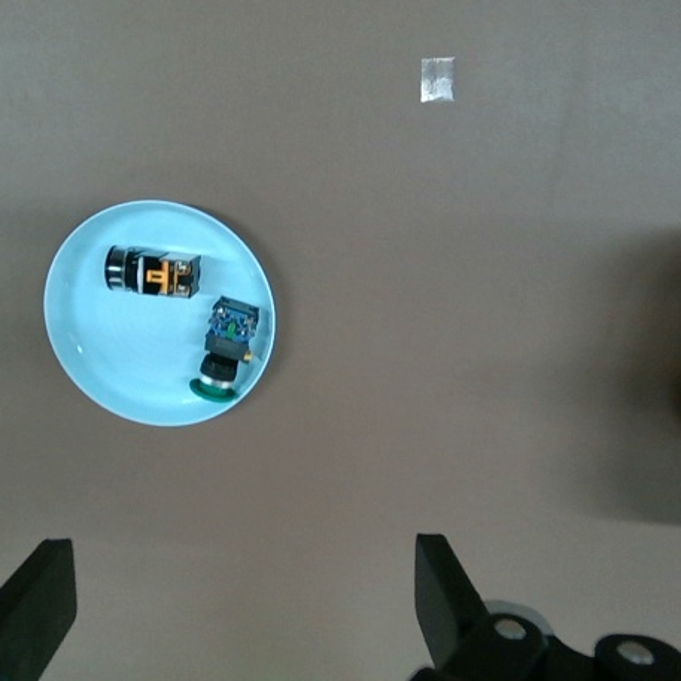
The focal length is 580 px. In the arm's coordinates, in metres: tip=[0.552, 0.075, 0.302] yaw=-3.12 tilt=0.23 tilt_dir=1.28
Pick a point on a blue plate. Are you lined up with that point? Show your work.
Blue plate: pixel (102, 361)
Going straight down, the gripper lands at: (299, 288)
Error right in the picture ≈ -0.165 m
Error up in the picture ≈ -0.059 m
Picture right, in the arm's axes = (cos(yaw), sin(yaw)) = (cos(-3.12), sin(-3.12)) = (-1.000, -0.022)
Picture up, in the arm's axes = (-sin(yaw), cos(yaw)) = (0.022, -1.000)
Move = error right × picture right + error up × picture up = -0.165 × (-1.000, -0.022) + (-0.059) × (0.022, -1.000) = (0.164, 0.063) m
Target = tip + move = (0.552, 0.075) + (0.164, 0.063) = (0.716, 0.138) m
Length of the move = √(0.164² + 0.063²) = 0.176 m
Lined up (within 0.02 m)? 0.176 ≥ 0.02, so no
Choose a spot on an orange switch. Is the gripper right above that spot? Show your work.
Orange switch: pixel (148, 273)
Going straight down, the gripper lands at: (299, 288)
Error right in the picture ≈ -0.110 m
Error up in the picture ≈ 0.021 m
Picture right, in the arm's axes = (cos(yaw), sin(yaw)) = (cos(-3.12), sin(-3.12)) = (-1.000, -0.022)
Picture up, in the arm's axes = (-sin(yaw), cos(yaw)) = (0.022, -1.000)
Move = error right × picture right + error up × picture up = -0.110 × (-1.000, -0.022) + 0.021 × (0.022, -1.000) = (0.110, -0.019) m
Target = tip + move = (0.552, 0.075) + (0.110, -0.019) = (0.662, 0.056) m
Length of the move = √(0.110² + (-0.019)²) = 0.112 m
Lined up (within 0.02 m)? 0.112 ≥ 0.02, so no
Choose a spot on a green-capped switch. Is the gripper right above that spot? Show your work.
Green-capped switch: pixel (228, 346)
Going straight down, the gripper lands at: (299, 288)
Error right in the picture ≈ -0.053 m
Error up in the picture ≈ -0.038 m
Picture right, in the arm's axes = (cos(yaw), sin(yaw)) = (cos(-3.12), sin(-3.12)) = (-1.000, -0.022)
Picture up, in the arm's axes = (-sin(yaw), cos(yaw)) = (0.022, -1.000)
Move = error right × picture right + error up × picture up = -0.053 × (-1.000, -0.022) + (-0.038) × (0.022, -1.000) = (0.052, 0.039) m
Target = tip + move = (0.552, 0.075) + (0.052, 0.039) = (0.604, 0.114) m
Length of the move = √(0.052² + 0.039²) = 0.065 m
Lined up (within 0.02 m)? 0.065 ≥ 0.02, so no
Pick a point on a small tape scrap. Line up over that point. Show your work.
Small tape scrap: pixel (438, 79)
Going straight down, the gripper lands at: (299, 288)
Error right in the picture ≈ 0.101 m
Error up in the picture ≈ 0.153 m
Picture right, in the arm's axes = (cos(yaw), sin(yaw)) = (cos(-3.12), sin(-3.12)) = (-1.000, -0.022)
Picture up, in the arm's axes = (-sin(yaw), cos(yaw)) = (0.022, -1.000)
Move = error right × picture right + error up × picture up = 0.101 × (-1.000, -0.022) + 0.153 × (0.022, -1.000) = (-0.098, -0.155) m
Target = tip + move = (0.552, 0.075) + (-0.098, -0.155) = (0.454, -0.080) m
Length of the move = √((-0.098)² + (-0.155)²) = 0.183 m
Lined up before moving (within 0.02 m)? 0.183 ≥ 0.02, so no
